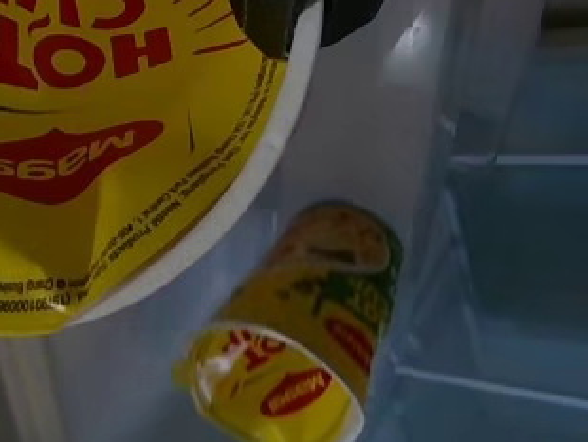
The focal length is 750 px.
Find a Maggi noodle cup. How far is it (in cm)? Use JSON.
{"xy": [275, 372], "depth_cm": 34.6}
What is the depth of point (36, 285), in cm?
10.1
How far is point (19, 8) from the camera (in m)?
0.145
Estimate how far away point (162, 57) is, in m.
0.143
